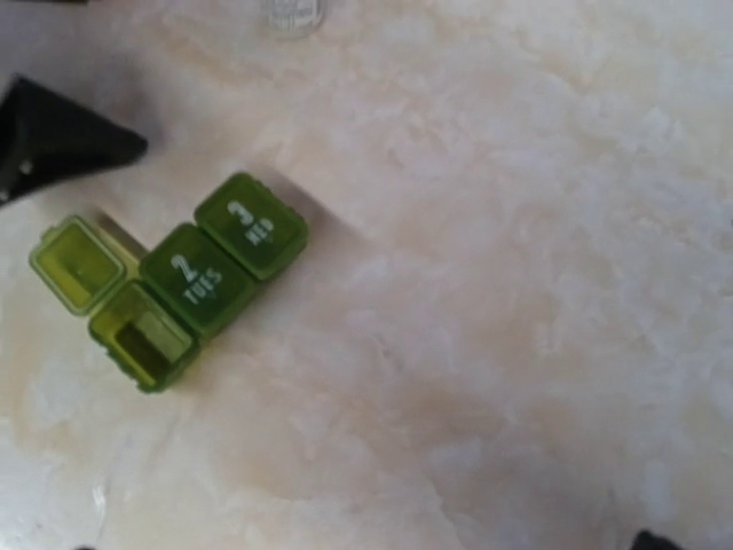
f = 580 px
Q1. The spot at pixel [202, 150] is further than the containers at [197, 277] by how much?
A1. 2 inches.

Q2. The spot at pixel [584, 83] is further than the spot at pixel [31, 510] by how much?
A2. 3 inches.

Q3. Measure the containers at [197, 277] to the spot at pixel [584, 83], straight line.
A3. 9 inches.

Q4. Estimate the distance that separates the spot at pixel [31, 510] and the spot at pixel [202, 150].
A4. 7 inches.

